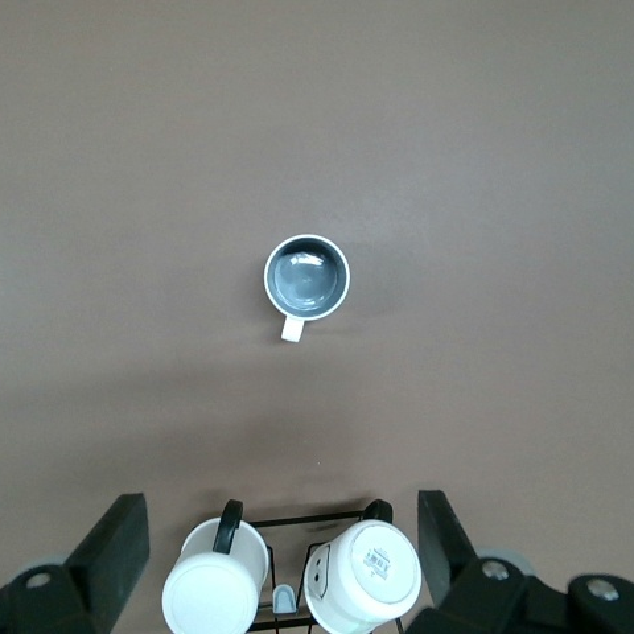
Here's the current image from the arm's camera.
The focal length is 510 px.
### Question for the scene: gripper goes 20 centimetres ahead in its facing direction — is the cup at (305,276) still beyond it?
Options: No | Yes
Yes

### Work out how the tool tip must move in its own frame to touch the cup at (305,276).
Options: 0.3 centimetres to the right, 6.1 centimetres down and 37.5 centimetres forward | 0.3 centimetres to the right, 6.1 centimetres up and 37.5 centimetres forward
0.3 centimetres to the right, 6.1 centimetres up and 37.5 centimetres forward

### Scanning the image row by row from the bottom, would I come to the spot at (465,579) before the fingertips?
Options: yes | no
yes

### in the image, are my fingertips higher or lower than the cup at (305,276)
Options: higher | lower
lower

